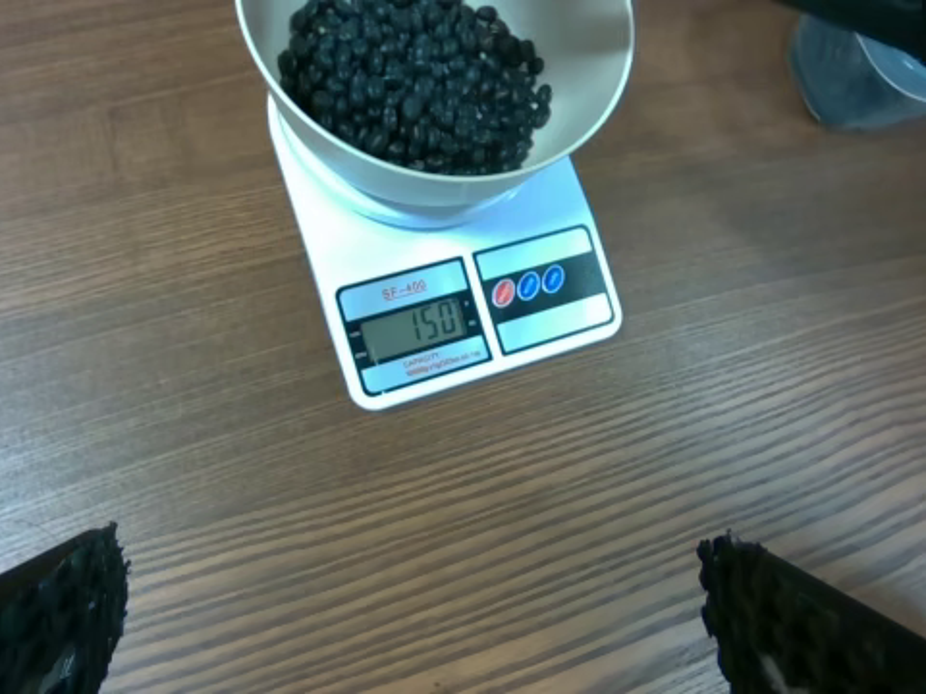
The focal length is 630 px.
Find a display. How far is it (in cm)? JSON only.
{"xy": [421, 326], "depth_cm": 31.3}
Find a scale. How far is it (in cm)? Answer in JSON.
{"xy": [469, 290], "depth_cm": 31.9}
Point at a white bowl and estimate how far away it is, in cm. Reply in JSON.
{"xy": [579, 29], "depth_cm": 30.0}
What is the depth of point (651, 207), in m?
0.373
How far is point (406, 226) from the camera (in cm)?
31.1
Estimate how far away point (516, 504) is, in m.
0.323
